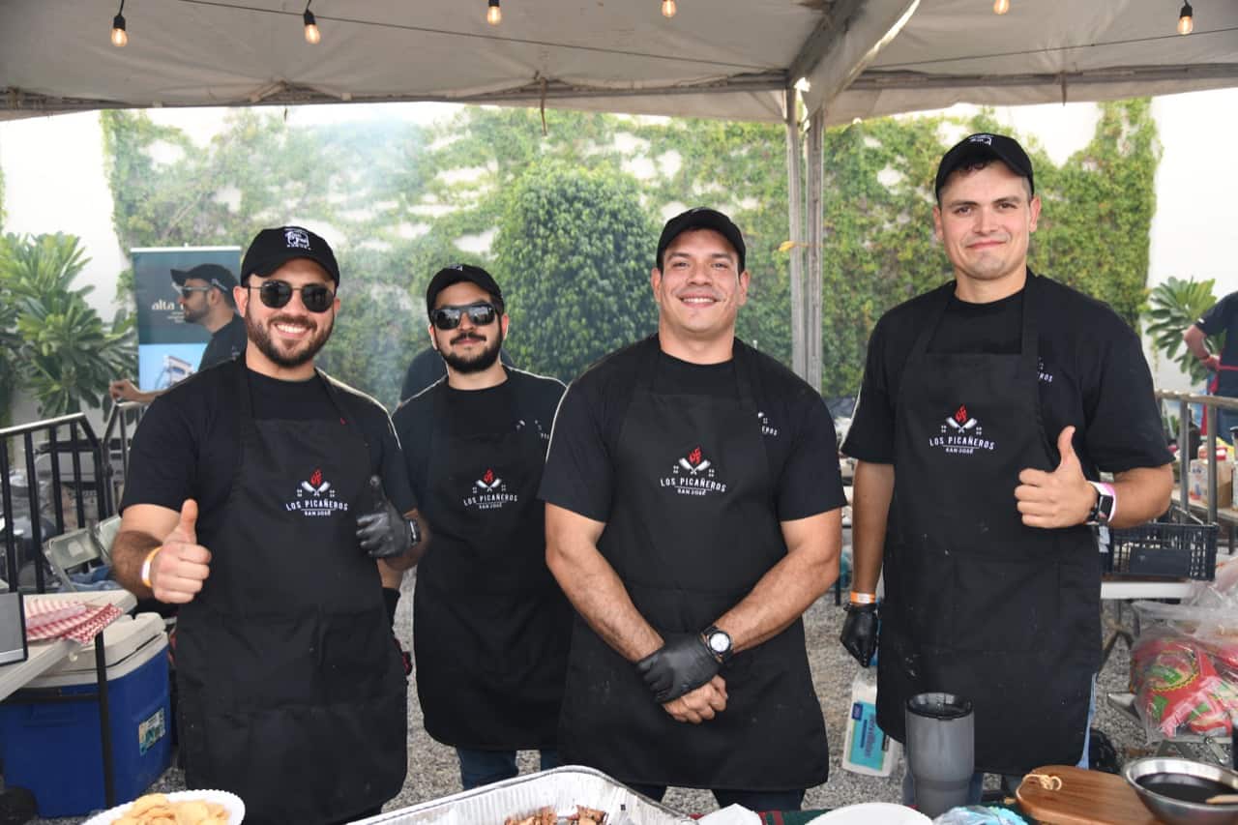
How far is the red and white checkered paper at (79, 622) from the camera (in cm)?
314.1
